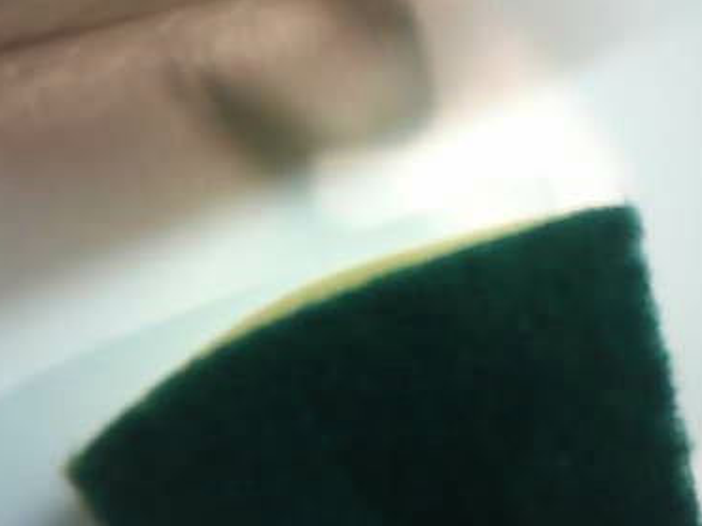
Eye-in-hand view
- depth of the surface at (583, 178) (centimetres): 13
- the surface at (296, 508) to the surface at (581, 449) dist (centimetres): 3
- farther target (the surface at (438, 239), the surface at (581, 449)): surface at (438, 239)
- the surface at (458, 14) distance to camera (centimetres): 12
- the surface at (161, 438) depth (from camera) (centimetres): 8
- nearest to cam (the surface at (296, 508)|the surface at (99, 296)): surface at (296, 508)
